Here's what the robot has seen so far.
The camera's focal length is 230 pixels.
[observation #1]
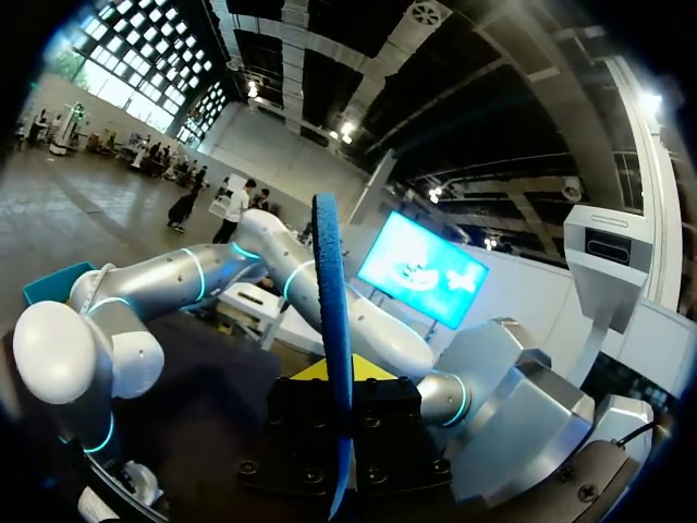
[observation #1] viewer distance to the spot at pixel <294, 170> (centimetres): 760
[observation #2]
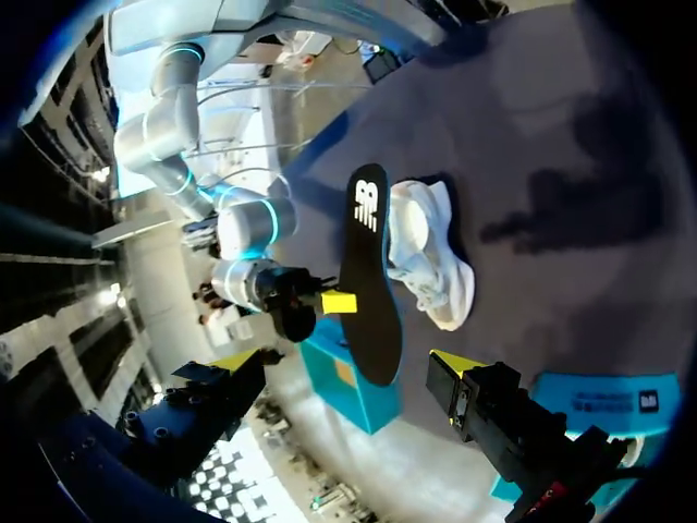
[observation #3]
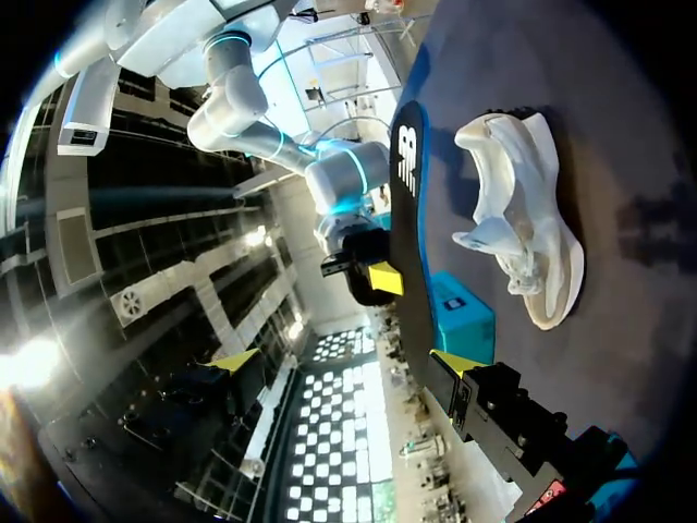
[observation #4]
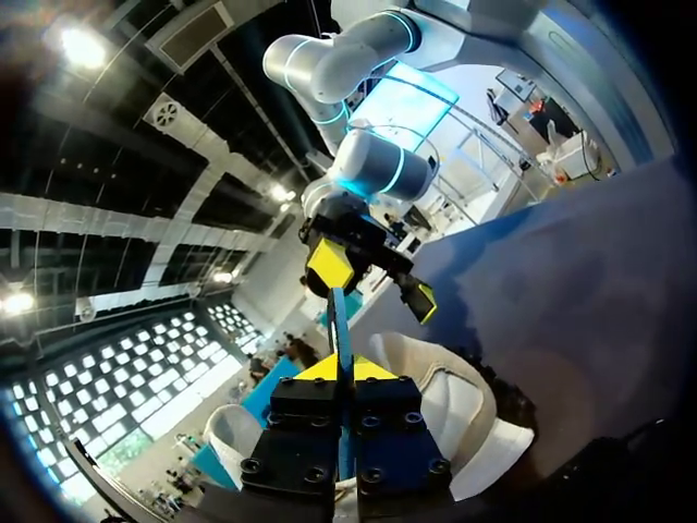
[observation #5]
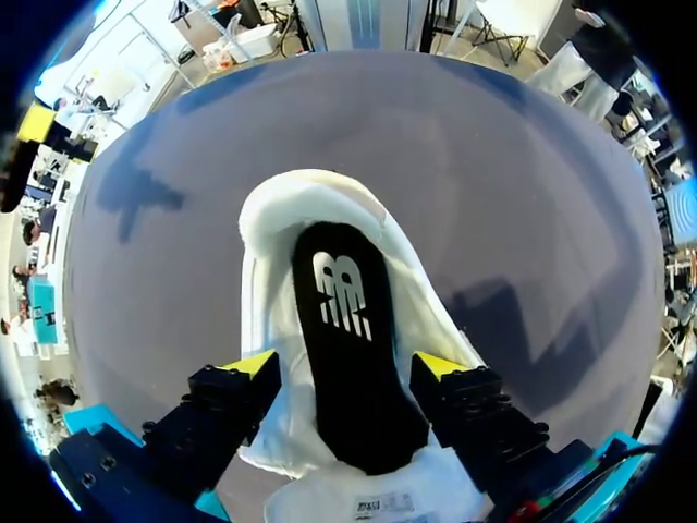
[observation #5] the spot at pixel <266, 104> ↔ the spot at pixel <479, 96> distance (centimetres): 27
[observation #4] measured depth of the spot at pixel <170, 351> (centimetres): 495
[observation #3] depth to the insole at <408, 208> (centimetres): 17
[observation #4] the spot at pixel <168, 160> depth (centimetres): 310
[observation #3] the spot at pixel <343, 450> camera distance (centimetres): 520
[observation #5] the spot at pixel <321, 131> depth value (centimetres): 20
